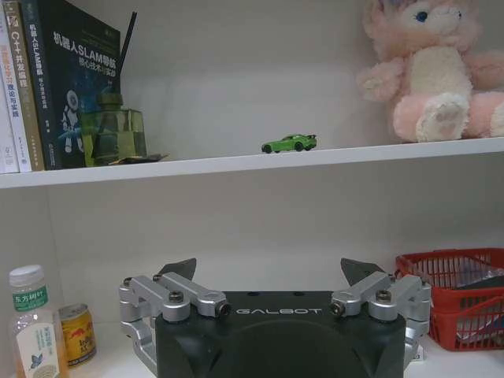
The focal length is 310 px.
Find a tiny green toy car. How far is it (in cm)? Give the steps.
Location: (290, 143)
Endpoints: (262, 145), (316, 141)
Span in pixels = √((316 - 262)² + (145 - 141)²) = 54 px
Physical span ≈ 7.8 cm
Depth = focal length · physical span / span in pixels = 310 · 7.8 / 54 = 44.8 cm
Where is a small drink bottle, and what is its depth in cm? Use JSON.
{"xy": [34, 331], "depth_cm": 44.2}
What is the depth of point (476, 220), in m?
0.639
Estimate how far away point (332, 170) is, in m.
0.634
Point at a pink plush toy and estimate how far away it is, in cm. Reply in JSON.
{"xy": [437, 71], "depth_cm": 47.8}
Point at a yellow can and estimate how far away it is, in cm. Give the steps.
Location: (75, 335)
Endpoints: (73, 305), (83, 363)
Span in pixels = √((83 - 73)² + (363 - 305)²) = 59 px
Physical span ≈ 10.1 cm
Depth = focal length · physical span / span in pixels = 310 · 10.1 / 59 = 53.1 cm
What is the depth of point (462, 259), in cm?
64.0
